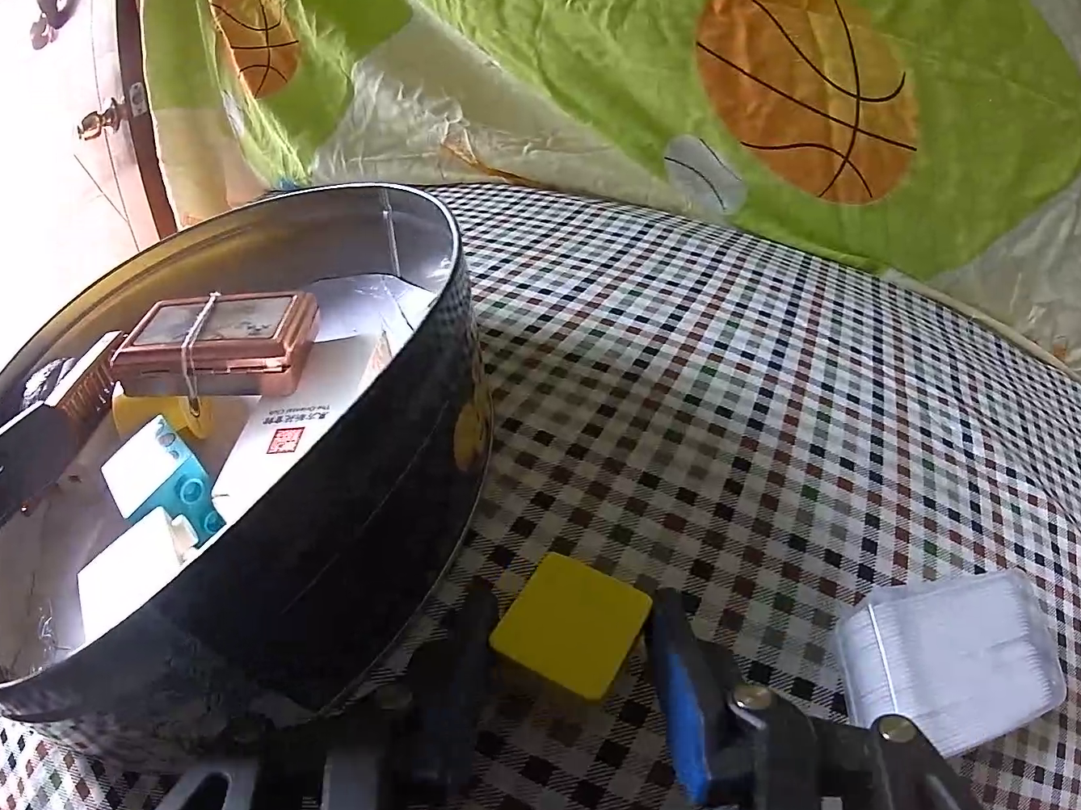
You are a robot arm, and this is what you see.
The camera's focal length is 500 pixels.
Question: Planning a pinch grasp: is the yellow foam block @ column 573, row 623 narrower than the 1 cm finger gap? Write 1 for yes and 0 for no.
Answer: 0

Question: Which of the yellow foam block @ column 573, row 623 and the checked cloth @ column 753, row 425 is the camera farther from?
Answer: checked cloth

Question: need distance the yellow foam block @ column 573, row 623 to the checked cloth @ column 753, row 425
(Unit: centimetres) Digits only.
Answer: 12

